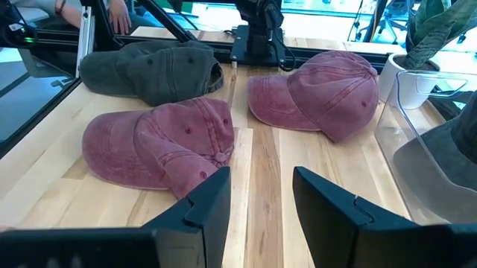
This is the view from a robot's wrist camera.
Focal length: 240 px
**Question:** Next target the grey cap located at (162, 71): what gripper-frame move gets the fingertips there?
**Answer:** 15.5 centimetres to the left, 1.0 centimetres up and 34.7 centimetres forward, relative to the hand.

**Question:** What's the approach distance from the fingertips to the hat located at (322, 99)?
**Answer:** About 29.7 centimetres, forward only.

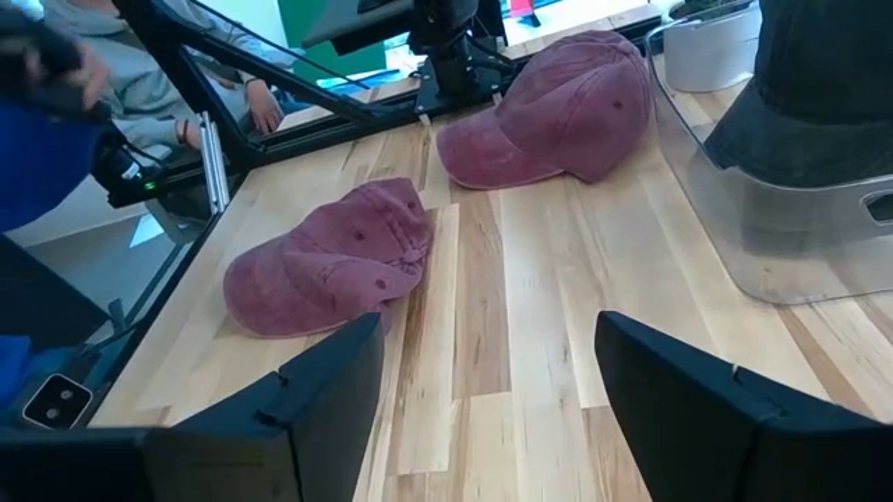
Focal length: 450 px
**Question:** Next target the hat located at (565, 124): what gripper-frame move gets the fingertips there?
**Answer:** 9.8 centimetres to the right, 1.7 centimetres up and 36.4 centimetres forward, relative to the hand.

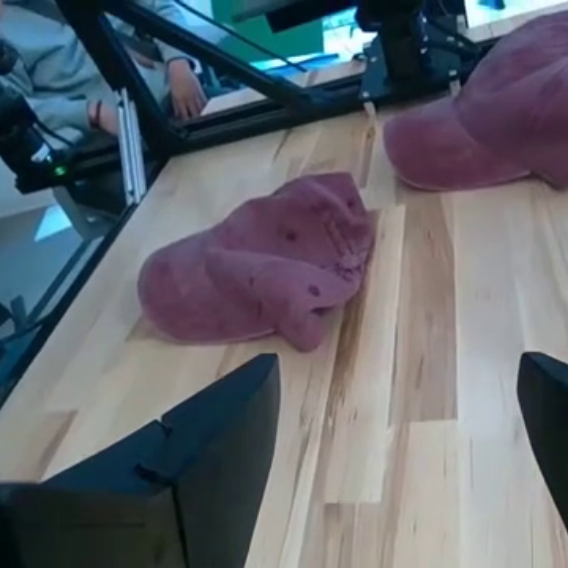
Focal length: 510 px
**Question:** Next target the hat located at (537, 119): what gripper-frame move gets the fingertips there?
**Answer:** 13.8 centimetres to the right, 3.6 centimetres up and 35.6 centimetres forward, relative to the hand.

